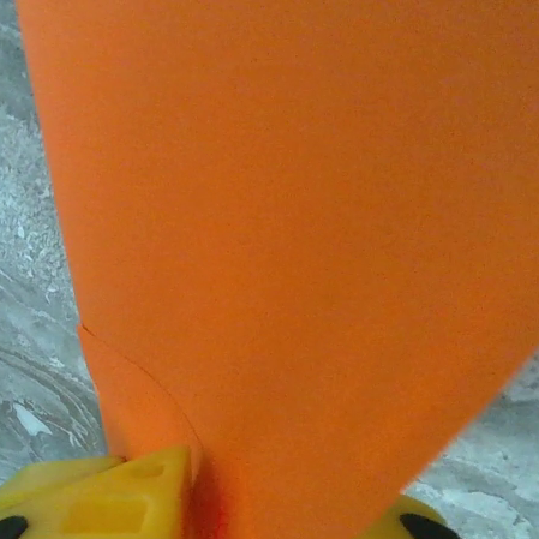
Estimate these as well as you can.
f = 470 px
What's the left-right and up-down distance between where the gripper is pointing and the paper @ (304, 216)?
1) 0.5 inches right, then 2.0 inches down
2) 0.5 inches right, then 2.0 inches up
2
